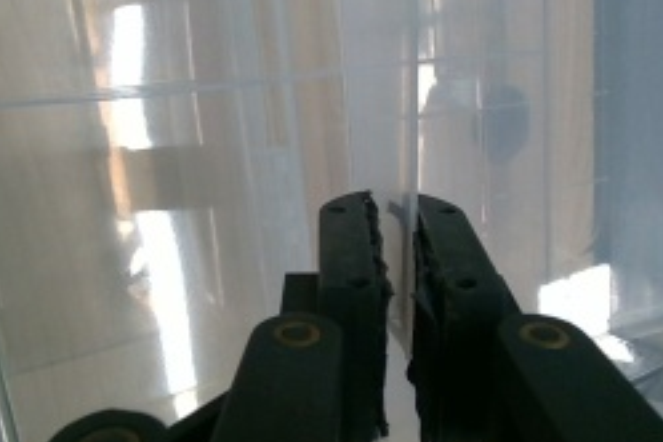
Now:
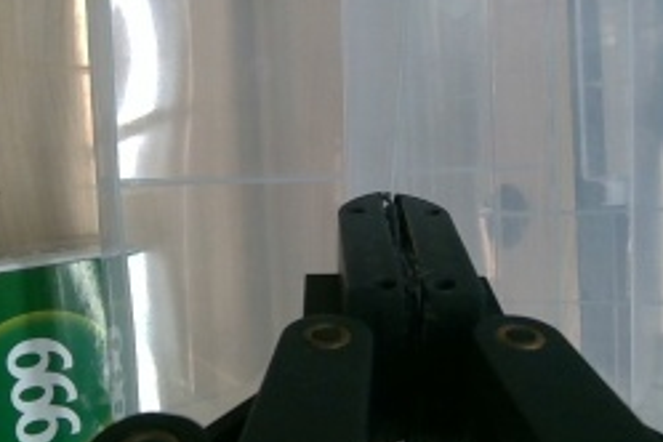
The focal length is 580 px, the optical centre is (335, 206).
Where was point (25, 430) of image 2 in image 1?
out of view
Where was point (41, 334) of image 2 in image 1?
out of view
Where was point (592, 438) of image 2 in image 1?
on the gripper
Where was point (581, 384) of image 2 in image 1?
on the gripper
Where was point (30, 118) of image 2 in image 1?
out of view
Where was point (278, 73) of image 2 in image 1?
out of view
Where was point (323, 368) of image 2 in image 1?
on the gripper
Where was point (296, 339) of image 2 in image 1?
on the gripper
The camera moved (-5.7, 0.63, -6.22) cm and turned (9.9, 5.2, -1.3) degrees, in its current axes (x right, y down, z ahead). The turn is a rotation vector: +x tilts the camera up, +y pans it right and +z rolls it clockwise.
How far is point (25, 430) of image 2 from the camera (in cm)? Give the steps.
Same point in image 1: out of view, so can't triangulate
Estimated depth ≈ 19.0 cm
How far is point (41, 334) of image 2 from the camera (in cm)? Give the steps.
Same point in image 1: out of view, so can't triangulate
Estimated depth ≈ 19.2 cm
